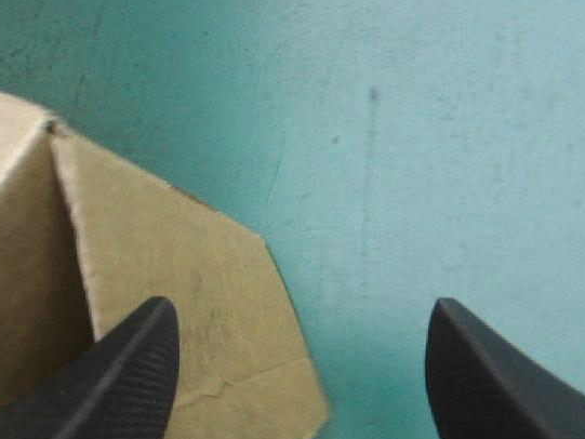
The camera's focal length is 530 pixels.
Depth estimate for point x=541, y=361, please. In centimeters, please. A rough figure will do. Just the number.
27
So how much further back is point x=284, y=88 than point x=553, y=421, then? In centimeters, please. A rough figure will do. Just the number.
25
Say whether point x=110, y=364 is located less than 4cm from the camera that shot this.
Nope
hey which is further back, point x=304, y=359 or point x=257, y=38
point x=257, y=38
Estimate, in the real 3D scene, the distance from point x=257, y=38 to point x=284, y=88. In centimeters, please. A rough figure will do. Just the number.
4
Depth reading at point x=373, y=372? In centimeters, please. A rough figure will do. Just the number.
28
